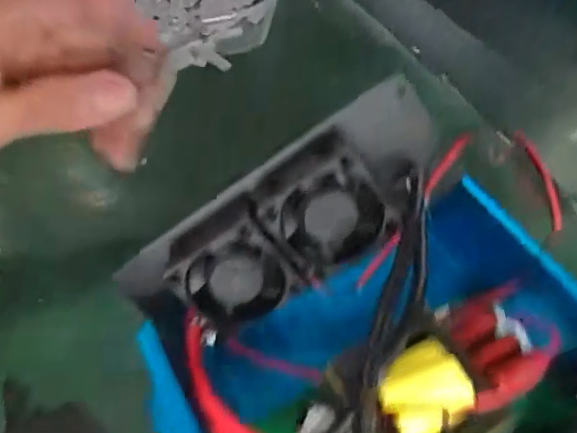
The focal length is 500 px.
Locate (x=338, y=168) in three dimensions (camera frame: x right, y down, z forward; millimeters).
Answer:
(17, -16, 169)

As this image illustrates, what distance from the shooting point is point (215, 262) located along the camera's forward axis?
0.181m

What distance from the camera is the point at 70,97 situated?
19.2cm

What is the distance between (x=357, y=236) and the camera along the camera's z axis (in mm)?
184

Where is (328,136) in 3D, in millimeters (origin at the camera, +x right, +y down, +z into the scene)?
(14, -29, 181)

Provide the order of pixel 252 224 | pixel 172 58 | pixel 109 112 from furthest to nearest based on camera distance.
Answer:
pixel 172 58 > pixel 109 112 > pixel 252 224

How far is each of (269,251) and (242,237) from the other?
11 millimetres

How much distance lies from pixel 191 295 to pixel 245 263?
0.025m

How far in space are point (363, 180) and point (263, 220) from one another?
0.037 metres

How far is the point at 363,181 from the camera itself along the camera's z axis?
17.2 centimetres

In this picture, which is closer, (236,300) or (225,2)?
(236,300)

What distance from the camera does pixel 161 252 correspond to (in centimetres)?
20.1

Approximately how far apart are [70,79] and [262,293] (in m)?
0.110

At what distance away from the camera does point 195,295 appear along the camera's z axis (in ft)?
0.619

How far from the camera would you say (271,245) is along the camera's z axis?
179 millimetres

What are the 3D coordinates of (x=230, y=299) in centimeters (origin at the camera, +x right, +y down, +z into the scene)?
(-2.2, 3.2, 19.1)

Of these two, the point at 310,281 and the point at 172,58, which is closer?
the point at 310,281

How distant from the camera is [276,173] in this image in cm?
18.4

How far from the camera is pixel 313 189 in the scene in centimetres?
17.3

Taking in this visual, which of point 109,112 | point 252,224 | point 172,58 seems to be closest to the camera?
point 252,224

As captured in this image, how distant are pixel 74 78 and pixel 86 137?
24 mm

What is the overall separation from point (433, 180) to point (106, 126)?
0.130 meters

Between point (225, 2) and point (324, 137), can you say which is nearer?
point (324, 137)
